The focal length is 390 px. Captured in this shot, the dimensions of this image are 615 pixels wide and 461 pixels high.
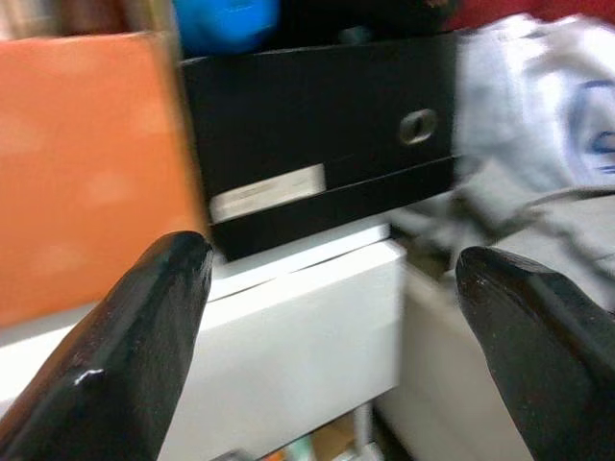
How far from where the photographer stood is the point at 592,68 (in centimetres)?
33.1

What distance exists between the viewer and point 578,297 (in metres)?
0.069

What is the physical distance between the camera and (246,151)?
23.3 centimetres

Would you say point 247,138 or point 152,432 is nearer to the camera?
point 152,432

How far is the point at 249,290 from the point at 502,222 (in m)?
0.186

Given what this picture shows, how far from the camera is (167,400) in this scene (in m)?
0.074

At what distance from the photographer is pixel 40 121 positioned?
18.4 cm

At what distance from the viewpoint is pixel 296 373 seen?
316 mm

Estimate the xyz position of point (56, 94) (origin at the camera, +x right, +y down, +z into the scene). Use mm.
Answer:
(-118, -64, 182)

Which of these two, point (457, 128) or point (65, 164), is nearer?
point (65, 164)

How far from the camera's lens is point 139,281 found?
0.229ft

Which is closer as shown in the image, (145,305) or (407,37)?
(145,305)

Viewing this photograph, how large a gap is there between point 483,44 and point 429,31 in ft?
0.570

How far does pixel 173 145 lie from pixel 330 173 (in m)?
0.103

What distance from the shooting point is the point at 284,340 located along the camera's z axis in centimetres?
29.6

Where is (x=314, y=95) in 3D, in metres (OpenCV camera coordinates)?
(0.003, -0.082, 0.236)

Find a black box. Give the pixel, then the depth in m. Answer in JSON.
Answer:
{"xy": [317, 144], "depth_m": 0.252}

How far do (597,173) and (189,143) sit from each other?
338mm
